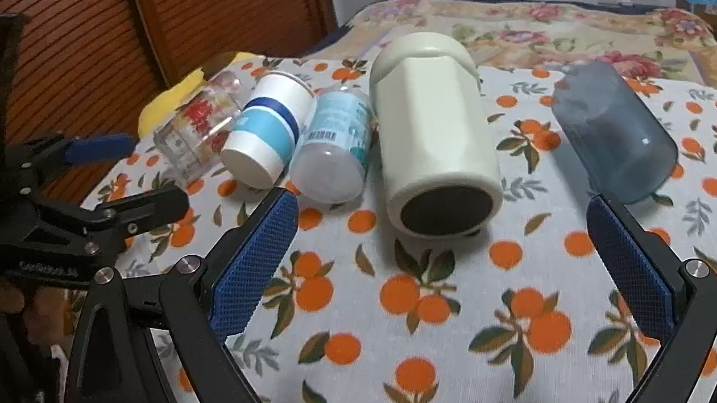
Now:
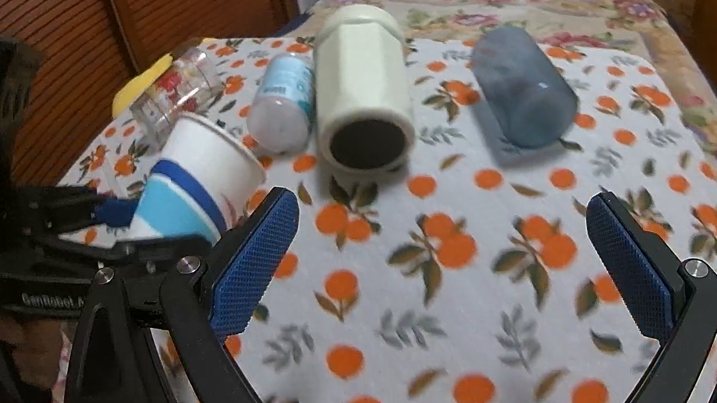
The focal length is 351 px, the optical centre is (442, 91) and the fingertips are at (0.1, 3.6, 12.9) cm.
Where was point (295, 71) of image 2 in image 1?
[346, 110]
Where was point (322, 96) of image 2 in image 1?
[389, 149]
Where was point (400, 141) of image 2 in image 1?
[486, 207]
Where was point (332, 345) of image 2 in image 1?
out of view
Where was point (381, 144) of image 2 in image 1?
[464, 211]
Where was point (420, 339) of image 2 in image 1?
out of view
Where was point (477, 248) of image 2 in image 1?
[572, 328]
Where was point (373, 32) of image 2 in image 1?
[446, 69]
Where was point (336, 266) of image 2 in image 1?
[408, 352]
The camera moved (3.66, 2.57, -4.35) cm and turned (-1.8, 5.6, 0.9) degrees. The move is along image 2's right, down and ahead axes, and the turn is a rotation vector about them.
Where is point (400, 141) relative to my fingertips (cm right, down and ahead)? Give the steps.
In image 1: (486, 207)
Lens distortion: small
Without the rotation = (486, 207) rotated by (1.8, -5.6, -0.9) degrees = (453, 194)
Shift in x = 453 - 400 = 53 px
Pixels from centre = 453 - 442 = 11 px
Depth = (focal length · move right - pixels from centre · move ahead) / shift = (351 · 3.66 - 11 · (-4.35)) / 53 = (1284.66 - (-47.85)) / 53 = 1332.51 / 53 = 25.1 cm
Right of the camera = (x - centre x) · depth / focal length = (400 - 442) · 25.1 / 351 = -3.0 cm
Down from the camera = (y - centre y) · depth / focal length = (141 - 91) · 25.1 / 351 = 3.6 cm
Offset = (right, down, depth) - fingertips = (-3.0, 3.6, 25.1) - (0.1, 3.6, 12.9) = (-3.1, 0.0, 12.2) cm
Is that point where the fingertips would close? no
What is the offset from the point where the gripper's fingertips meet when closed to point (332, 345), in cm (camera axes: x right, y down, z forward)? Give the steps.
In image 1: out of view, so can't triangulate
Estimated depth ≈ 15.0 cm
Right of the camera ≈ -6.2 cm
Down from the camera ≈ 14.2 cm
Offset = (right, down, depth) - fingertips = (-6.2, 14.2, 15.0) - (0.1, 3.6, 12.9) = (-6.3, 10.6, 2.1) cm
Is that point where the fingertips would close? no
